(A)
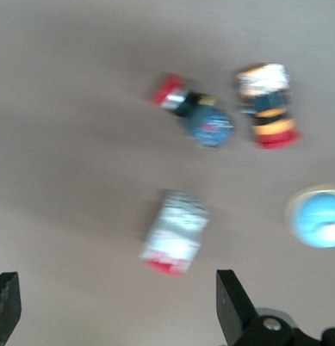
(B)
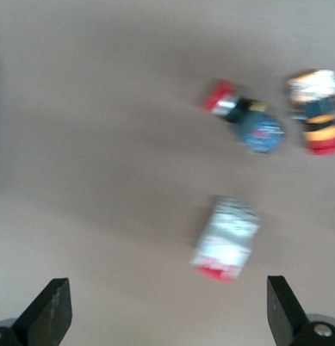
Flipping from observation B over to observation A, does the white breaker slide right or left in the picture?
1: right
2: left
2
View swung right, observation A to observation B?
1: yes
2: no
2
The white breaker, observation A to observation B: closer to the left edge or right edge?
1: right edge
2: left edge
1
